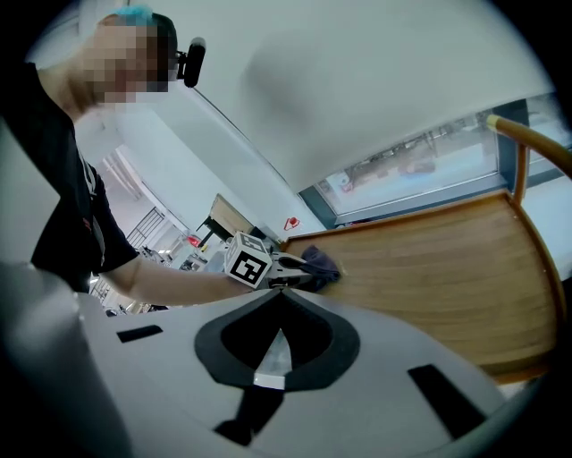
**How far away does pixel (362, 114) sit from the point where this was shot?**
about 11.0 inches

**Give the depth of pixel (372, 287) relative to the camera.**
about 8.3 inches

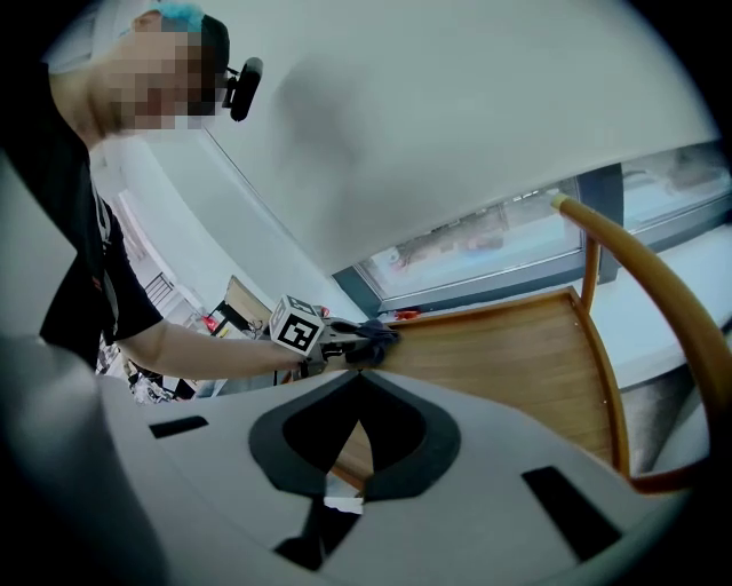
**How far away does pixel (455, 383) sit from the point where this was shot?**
about 8.4 inches

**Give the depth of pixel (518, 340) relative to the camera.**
about 7.7 inches

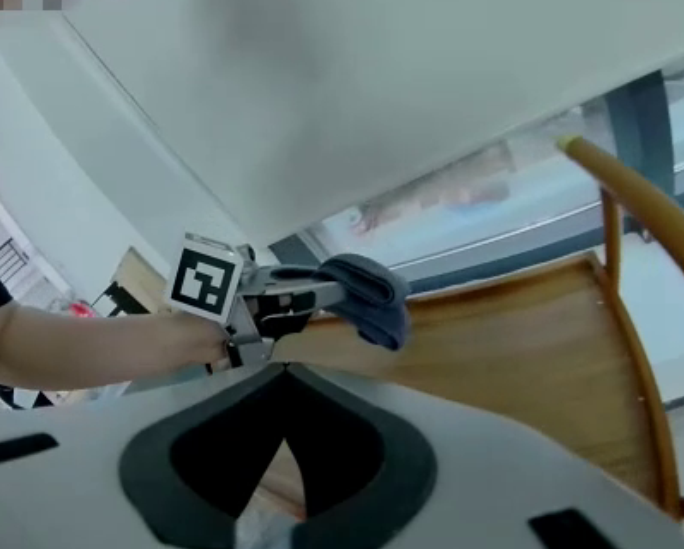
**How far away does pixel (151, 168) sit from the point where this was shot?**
about 20.6 inches

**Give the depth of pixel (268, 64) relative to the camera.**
about 14.0 inches

